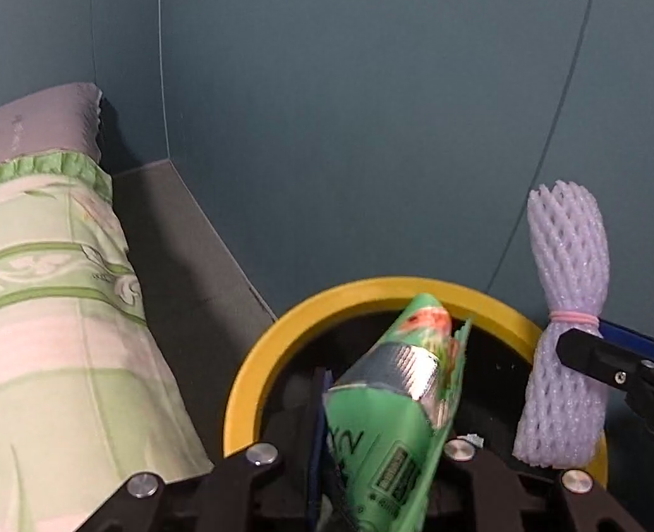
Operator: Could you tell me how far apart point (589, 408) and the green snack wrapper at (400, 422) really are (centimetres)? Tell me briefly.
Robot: Roughly 12.7 centimeters in a straight line.
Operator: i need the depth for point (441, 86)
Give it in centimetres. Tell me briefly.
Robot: That's 33.8 centimeters.
